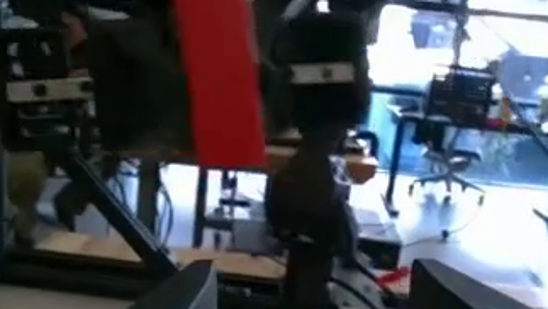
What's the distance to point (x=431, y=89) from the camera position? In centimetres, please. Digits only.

386.0

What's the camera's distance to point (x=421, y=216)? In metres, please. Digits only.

3.803

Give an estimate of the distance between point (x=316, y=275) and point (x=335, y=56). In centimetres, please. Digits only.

34.3

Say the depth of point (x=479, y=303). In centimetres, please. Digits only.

8.3

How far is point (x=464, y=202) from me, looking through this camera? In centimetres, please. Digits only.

410.2

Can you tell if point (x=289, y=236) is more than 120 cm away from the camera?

no

